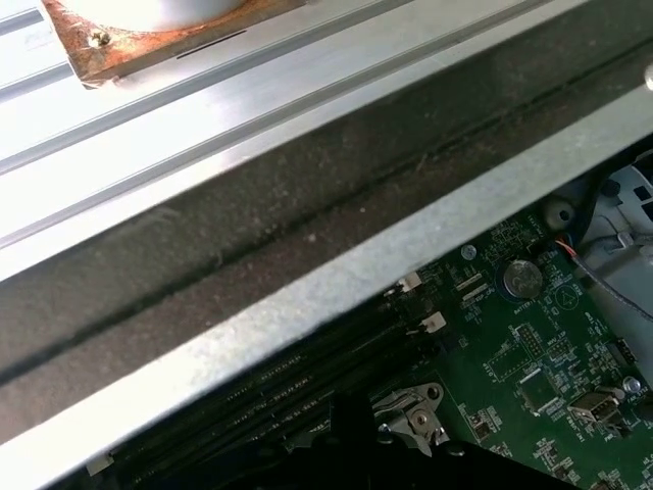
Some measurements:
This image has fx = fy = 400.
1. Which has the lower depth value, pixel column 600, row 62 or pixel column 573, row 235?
Pixel column 600, row 62
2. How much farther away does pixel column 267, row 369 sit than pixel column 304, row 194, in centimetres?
13.8 cm
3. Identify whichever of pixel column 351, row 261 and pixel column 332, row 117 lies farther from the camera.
Pixel column 332, row 117
